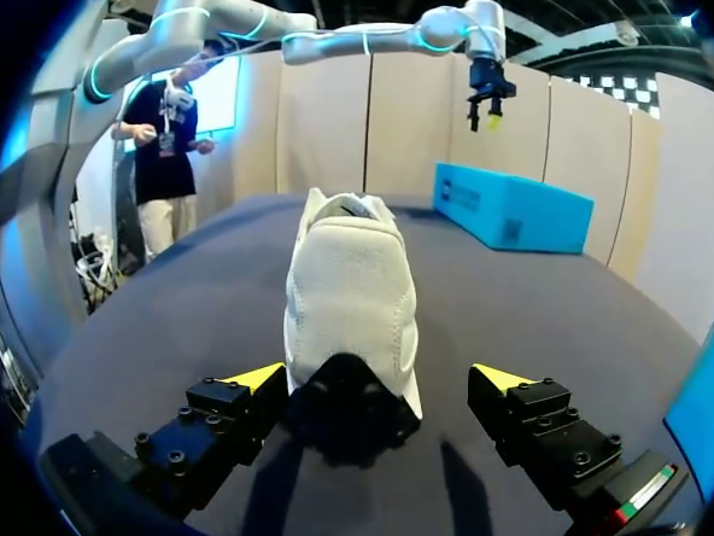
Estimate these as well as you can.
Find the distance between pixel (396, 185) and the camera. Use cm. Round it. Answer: 170cm
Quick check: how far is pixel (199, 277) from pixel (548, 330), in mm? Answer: 442mm
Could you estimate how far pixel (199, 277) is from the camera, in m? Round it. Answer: 0.31m
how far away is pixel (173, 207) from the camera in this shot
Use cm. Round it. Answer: 99cm
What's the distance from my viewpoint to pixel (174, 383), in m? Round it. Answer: 0.15m
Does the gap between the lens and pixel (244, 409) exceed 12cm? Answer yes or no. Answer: No
